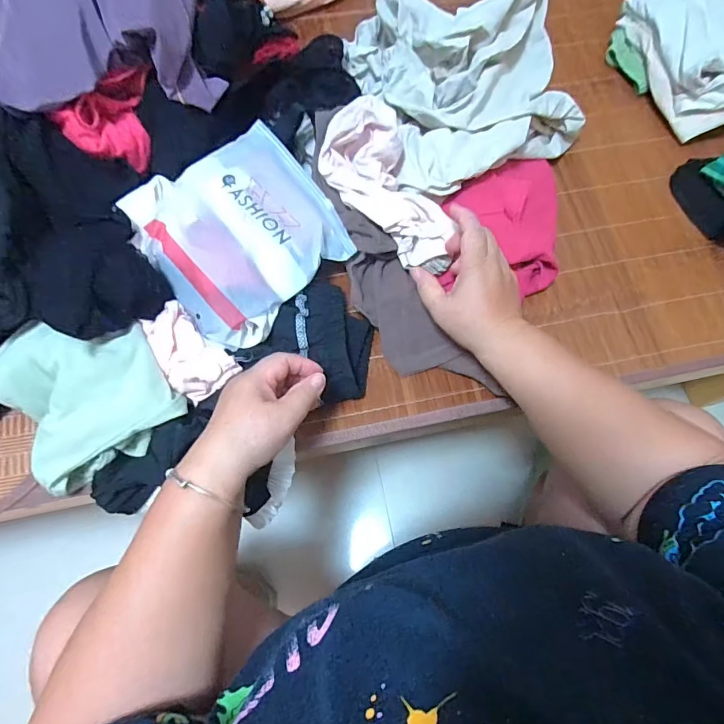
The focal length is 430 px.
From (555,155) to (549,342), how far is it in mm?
330

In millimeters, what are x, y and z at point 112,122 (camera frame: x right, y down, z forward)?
(-263, -256, 510)

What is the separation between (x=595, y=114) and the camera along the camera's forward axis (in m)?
0.604

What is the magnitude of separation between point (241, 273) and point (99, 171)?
0.652 feet

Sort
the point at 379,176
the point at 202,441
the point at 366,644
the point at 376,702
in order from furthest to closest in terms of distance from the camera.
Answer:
the point at 379,176, the point at 202,441, the point at 366,644, the point at 376,702

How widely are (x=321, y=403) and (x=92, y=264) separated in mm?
238

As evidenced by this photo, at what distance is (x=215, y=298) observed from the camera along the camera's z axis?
44.3 centimetres

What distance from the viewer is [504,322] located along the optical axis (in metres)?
0.365

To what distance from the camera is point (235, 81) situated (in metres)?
0.519

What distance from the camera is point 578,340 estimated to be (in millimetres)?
461

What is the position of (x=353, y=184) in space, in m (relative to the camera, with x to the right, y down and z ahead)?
(-0.006, -0.180, 0.453)

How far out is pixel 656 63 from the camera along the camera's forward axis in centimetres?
56.8

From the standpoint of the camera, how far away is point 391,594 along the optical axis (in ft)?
0.841

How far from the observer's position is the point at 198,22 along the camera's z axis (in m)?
0.483

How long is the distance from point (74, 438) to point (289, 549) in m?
0.482

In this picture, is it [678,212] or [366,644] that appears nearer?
[366,644]

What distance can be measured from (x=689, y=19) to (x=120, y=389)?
0.840 m

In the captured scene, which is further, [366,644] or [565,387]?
[565,387]

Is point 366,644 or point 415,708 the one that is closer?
point 415,708

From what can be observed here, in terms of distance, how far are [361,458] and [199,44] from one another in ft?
2.122

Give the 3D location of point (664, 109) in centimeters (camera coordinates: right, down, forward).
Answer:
(42.0, -34.7, 57.0)

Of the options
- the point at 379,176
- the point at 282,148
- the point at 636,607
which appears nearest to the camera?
the point at 636,607

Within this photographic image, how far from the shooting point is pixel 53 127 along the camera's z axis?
0.472 meters
